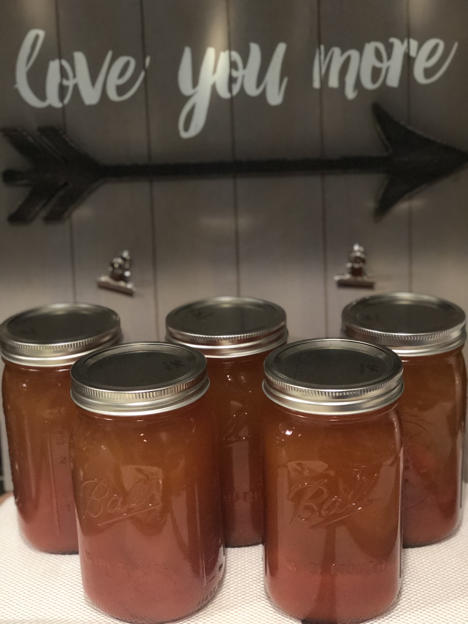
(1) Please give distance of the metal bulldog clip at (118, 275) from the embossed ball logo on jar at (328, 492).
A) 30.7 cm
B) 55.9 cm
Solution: A
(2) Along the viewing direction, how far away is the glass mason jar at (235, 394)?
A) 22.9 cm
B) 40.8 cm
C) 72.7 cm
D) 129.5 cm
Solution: C
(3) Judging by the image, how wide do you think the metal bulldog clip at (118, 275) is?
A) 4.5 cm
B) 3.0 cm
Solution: B
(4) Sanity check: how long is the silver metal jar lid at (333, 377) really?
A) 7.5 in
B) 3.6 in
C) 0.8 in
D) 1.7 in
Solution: B
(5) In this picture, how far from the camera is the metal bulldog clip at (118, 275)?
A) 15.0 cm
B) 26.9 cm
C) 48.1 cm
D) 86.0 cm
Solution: D
